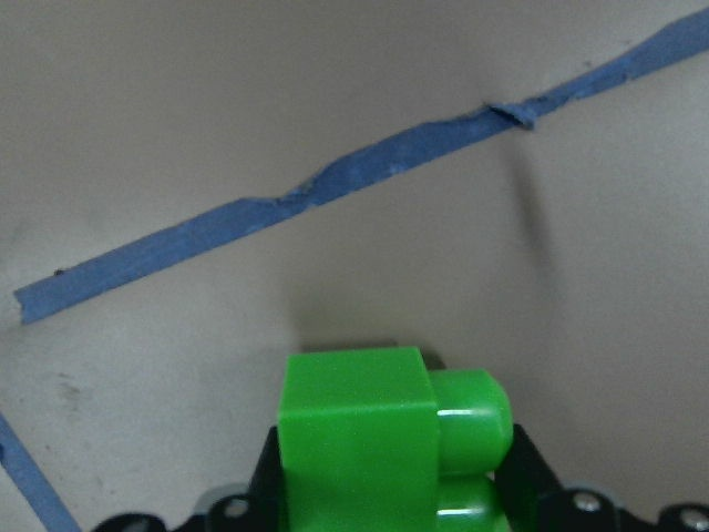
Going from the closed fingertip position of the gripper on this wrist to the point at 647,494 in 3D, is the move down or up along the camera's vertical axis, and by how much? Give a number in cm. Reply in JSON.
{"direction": "down", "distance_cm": 2.0}

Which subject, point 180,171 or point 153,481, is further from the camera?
point 153,481

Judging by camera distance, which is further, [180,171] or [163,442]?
[163,442]

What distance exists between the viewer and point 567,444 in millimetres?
168

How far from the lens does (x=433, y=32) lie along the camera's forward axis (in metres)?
0.133

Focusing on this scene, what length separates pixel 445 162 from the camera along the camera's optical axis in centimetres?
14.2

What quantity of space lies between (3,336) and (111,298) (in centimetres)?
3.5

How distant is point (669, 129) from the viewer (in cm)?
14.2

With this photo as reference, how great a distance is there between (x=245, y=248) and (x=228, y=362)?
3.6 centimetres

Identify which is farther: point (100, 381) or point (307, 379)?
point (100, 381)

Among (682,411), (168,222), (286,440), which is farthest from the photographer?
(682,411)

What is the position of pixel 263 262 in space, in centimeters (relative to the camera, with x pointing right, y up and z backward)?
(-2.7, 0.1, -14.8)

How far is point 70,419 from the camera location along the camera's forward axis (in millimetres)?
159

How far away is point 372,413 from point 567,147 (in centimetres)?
8.9

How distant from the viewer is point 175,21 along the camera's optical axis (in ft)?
0.429

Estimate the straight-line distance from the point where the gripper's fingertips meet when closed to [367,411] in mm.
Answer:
45

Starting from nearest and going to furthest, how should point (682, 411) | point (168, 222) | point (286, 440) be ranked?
point (286, 440) → point (168, 222) → point (682, 411)

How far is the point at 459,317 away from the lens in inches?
6.09

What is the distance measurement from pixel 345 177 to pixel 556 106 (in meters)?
0.060

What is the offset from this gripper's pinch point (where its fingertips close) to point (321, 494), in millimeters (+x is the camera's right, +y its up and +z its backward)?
(-20, 1, 33)

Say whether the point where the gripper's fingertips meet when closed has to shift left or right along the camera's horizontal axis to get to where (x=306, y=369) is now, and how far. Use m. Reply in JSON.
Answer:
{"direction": "left", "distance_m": 0.025}

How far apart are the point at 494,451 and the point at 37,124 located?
0.147 metres

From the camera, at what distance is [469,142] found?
0.463ft

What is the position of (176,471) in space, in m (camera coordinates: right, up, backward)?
(-0.058, -0.066, -0.165)

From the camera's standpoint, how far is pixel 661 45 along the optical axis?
0.136 meters

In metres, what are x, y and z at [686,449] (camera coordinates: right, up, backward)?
(0.109, -0.061, -0.169)

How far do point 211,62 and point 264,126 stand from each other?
0.021 meters
